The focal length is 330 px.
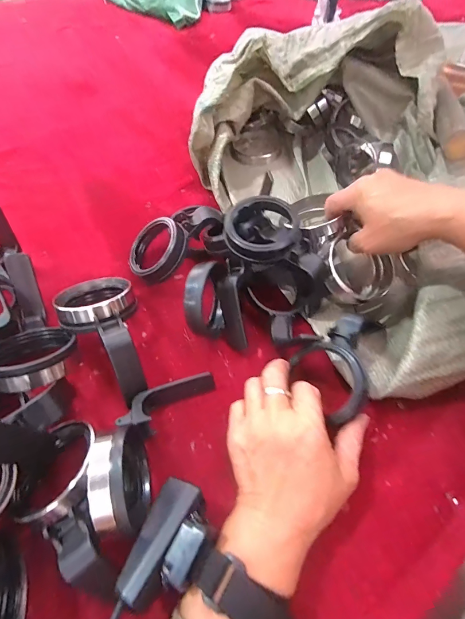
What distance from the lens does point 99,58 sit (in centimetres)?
68.9

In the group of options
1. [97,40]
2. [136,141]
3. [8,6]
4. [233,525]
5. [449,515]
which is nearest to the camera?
[233,525]

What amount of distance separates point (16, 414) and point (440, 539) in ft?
1.05

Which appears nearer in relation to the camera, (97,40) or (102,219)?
(102,219)

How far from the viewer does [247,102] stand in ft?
1.41

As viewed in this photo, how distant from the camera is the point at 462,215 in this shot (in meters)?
0.24

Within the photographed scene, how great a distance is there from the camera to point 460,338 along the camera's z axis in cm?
28.3

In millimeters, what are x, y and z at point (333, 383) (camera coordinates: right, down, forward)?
(94, 69, 307)

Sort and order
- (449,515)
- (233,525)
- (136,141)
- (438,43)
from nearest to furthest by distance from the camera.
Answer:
(233,525), (449,515), (438,43), (136,141)

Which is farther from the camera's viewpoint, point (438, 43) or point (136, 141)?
point (136, 141)

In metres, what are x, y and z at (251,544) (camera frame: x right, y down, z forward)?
(0.012, 0.147, 0.204)

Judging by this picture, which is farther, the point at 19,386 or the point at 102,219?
the point at 102,219

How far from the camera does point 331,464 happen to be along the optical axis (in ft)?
0.73

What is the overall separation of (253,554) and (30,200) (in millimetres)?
465

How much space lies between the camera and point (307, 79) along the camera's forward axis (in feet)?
1.40

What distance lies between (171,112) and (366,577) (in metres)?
0.65

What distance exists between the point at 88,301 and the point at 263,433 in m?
0.21

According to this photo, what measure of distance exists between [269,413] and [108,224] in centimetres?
32.0

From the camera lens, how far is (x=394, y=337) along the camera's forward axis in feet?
1.12

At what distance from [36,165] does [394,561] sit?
0.61 m

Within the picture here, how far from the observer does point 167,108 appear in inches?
22.69

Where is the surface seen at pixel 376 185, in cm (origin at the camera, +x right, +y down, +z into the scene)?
(12.5, -10.7, 29.0)

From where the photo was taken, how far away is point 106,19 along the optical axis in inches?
30.60
